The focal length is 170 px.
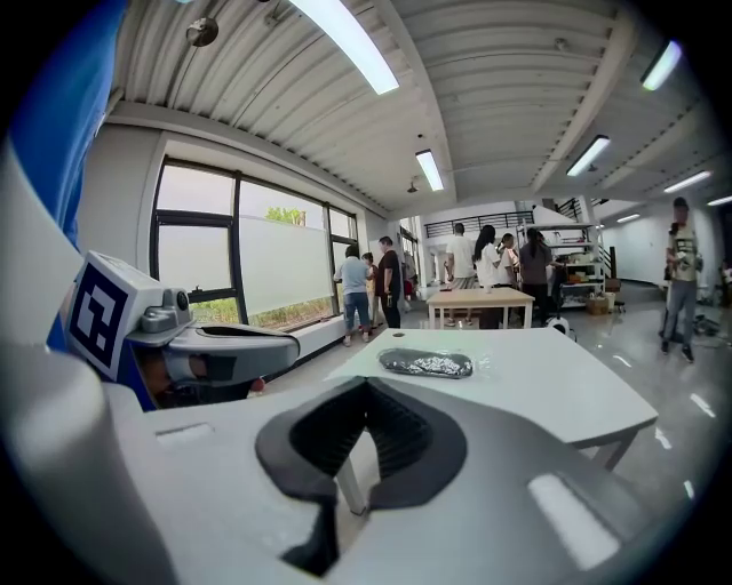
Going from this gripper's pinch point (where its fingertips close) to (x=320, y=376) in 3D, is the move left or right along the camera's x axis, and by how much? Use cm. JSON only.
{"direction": "left", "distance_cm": 56.2}

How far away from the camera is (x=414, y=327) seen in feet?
11.007

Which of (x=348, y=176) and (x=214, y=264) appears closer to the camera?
(x=214, y=264)

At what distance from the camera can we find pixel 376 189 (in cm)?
337.3

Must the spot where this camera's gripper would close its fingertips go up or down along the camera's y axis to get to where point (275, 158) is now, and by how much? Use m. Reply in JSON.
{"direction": "up", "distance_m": 1.775}

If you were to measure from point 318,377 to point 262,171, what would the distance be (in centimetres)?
276.8

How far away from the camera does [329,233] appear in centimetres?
318.5

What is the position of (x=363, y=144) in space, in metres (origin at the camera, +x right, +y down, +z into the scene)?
(-0.055, -2.061, 1.975)

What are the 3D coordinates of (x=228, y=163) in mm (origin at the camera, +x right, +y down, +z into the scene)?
(-1681, -1548, 1448)

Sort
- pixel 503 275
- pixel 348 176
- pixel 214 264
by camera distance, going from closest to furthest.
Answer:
pixel 214 264 → pixel 503 275 → pixel 348 176

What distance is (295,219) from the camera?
2.569 meters

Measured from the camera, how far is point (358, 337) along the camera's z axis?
123.88 inches

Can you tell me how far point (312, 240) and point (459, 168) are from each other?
3029mm

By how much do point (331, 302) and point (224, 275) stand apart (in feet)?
6.259

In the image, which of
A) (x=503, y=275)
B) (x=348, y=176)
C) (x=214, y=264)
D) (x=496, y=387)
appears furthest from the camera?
(x=348, y=176)

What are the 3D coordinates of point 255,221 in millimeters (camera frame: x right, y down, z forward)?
(-1501, -951, 1988)

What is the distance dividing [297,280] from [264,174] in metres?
1.635

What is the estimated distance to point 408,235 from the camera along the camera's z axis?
18.317ft

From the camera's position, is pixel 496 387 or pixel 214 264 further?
pixel 214 264

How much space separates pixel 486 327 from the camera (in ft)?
7.346

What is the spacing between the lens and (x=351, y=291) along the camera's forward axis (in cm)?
266.0

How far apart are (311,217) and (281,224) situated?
2.186ft

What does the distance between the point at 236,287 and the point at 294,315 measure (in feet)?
3.270

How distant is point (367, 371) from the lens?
500 millimetres

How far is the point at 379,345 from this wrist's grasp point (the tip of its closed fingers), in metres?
0.617

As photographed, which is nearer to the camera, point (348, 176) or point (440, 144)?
point (440, 144)

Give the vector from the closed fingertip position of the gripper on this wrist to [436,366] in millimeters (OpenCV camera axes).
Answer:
(201, 157, 336)
